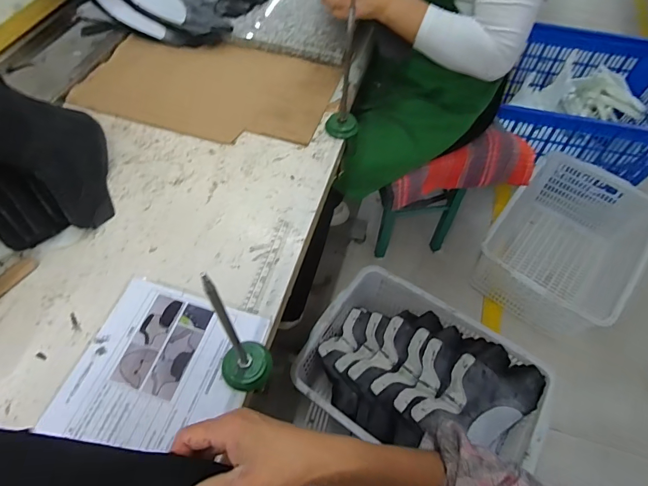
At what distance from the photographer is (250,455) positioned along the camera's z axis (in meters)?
0.297

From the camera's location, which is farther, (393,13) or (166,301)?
(393,13)

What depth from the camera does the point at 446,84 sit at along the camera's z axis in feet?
2.806

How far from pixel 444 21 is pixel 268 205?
1.432 feet

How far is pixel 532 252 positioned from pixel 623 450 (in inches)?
27.60

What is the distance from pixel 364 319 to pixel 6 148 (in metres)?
0.889

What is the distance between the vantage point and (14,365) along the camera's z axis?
20.01 inches

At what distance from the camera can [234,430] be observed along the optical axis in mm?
305

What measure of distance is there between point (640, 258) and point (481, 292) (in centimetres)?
43.9

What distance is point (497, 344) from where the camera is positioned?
1.009m

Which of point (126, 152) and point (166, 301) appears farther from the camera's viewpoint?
point (126, 152)

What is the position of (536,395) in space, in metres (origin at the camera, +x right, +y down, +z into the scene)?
(0.512, 0.367, 0.954)

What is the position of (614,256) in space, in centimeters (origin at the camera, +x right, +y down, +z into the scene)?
(94.0, 4.3, 127.7)

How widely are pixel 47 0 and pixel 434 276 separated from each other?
4.265ft

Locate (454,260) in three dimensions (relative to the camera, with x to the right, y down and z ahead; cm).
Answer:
(44.8, 6.2, 137.2)

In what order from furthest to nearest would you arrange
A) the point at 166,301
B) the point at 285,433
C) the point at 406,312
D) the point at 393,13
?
the point at 406,312 > the point at 393,13 > the point at 166,301 > the point at 285,433

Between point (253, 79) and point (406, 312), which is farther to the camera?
point (406, 312)

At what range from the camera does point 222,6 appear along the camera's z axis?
0.893 meters

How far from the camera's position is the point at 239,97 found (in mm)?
773

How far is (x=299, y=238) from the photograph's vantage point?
615 mm

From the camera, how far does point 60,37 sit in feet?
2.899

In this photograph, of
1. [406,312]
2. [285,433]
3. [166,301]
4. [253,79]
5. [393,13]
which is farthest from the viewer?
[406,312]

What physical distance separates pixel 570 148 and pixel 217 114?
118.6cm
